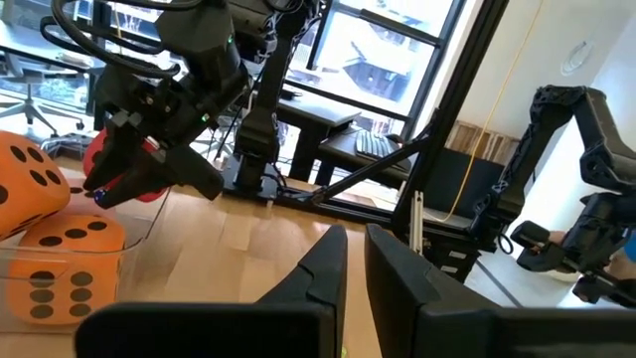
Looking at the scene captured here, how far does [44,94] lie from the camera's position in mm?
2778

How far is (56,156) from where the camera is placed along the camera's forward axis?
1.940ft

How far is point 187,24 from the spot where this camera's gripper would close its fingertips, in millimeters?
306

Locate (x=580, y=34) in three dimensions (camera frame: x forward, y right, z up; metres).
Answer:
(2.824, 2.306, 1.311)

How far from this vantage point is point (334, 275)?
7.0 cm

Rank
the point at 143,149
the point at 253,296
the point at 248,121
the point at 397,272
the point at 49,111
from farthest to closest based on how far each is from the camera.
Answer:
the point at 49,111 > the point at 248,121 > the point at 253,296 > the point at 143,149 > the point at 397,272

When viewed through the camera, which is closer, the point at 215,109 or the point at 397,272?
the point at 397,272

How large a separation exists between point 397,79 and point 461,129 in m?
0.878

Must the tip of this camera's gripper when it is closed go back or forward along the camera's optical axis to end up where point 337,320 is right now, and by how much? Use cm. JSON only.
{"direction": "back", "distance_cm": 4.6}

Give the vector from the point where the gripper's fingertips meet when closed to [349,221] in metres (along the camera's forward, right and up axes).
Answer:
(0.648, 0.056, -0.073)

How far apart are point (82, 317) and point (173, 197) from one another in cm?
31.1

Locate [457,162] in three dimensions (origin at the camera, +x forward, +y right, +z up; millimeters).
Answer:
(3261, 1388, 197)

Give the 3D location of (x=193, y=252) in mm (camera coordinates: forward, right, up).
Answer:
(491, -196, -107)

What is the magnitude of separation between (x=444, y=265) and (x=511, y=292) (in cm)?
232.9

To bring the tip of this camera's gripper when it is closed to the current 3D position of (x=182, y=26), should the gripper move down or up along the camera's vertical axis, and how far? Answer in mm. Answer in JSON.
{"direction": "up", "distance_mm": 173}

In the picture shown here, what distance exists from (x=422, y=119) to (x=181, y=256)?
344.3 centimetres

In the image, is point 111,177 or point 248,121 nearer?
point 111,177

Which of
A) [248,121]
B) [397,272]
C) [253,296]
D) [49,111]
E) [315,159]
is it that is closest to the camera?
[397,272]

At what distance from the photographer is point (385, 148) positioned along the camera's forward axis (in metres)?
1.234

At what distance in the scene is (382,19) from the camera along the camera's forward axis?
10.534 feet

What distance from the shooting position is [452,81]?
2.058 feet

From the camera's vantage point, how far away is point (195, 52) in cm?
30.5

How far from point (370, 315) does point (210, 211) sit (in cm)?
34.3

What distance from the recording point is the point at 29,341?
30.5 centimetres

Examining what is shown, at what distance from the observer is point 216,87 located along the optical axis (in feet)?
1.080

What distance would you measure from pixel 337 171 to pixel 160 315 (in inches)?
42.99

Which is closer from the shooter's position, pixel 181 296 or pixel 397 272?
pixel 397 272
